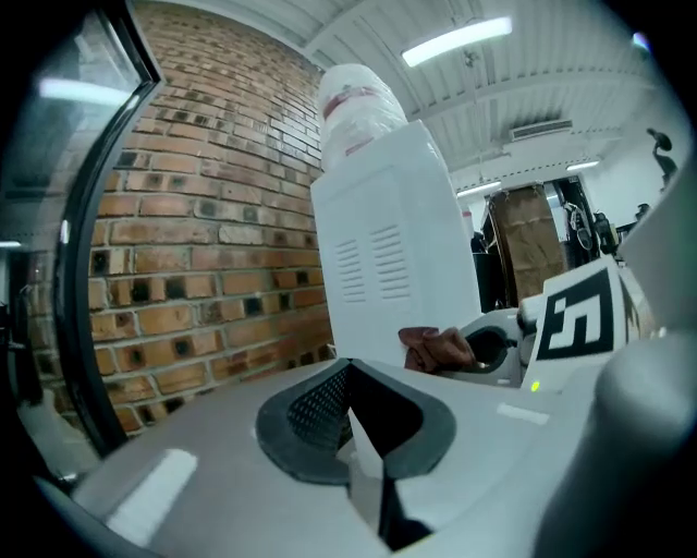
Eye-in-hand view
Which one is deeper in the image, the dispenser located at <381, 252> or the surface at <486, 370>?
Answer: The dispenser located at <381, 252>.
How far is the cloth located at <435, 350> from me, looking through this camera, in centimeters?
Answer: 15.4 cm.
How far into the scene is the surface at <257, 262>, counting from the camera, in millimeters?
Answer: 386 mm.
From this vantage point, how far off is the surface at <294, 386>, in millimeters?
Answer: 69 mm.
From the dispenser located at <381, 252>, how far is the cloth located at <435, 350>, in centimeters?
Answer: 16.7 cm.
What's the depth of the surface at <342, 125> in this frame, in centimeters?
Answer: 32.0 cm.
